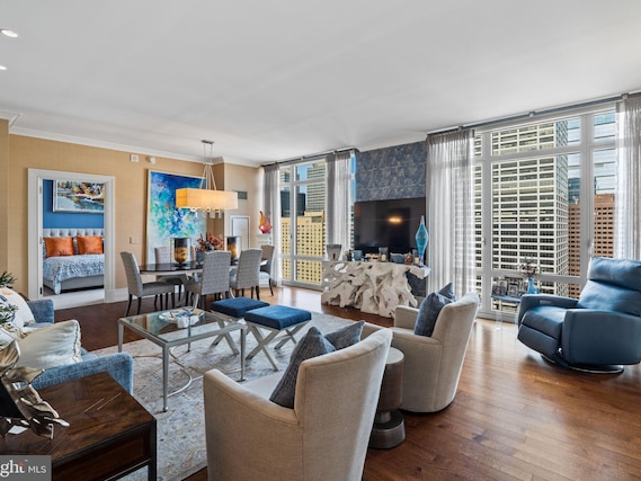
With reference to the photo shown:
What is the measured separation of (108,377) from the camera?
1701 mm

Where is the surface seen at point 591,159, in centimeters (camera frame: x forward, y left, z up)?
(429, -338, 101)

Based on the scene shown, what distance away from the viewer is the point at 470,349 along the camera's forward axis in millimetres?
3912

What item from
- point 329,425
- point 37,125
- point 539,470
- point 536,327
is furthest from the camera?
point 37,125

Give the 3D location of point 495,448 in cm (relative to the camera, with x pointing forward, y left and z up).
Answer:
(213, -107, -127)

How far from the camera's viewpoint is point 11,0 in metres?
2.47

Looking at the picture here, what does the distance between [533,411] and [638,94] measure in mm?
3651

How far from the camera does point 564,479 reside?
1.86 meters

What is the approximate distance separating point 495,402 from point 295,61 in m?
3.36

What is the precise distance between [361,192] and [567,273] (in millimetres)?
3455

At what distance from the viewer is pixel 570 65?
3.23 m

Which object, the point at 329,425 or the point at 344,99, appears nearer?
the point at 329,425

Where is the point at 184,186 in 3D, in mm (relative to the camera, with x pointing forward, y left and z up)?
(7530, 2839, 1131)

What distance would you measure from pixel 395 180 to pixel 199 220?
4.38 meters

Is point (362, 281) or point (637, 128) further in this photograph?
point (362, 281)

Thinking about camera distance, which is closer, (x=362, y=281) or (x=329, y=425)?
(x=329, y=425)

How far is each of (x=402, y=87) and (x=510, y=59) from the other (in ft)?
3.52

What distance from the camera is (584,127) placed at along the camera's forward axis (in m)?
4.33

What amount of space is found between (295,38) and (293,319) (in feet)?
7.98

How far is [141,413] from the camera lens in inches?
53.9

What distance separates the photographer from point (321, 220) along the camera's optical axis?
7578mm

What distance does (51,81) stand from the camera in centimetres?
384

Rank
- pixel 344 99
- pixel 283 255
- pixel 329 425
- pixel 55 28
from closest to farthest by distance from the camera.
pixel 329 425 < pixel 55 28 < pixel 344 99 < pixel 283 255
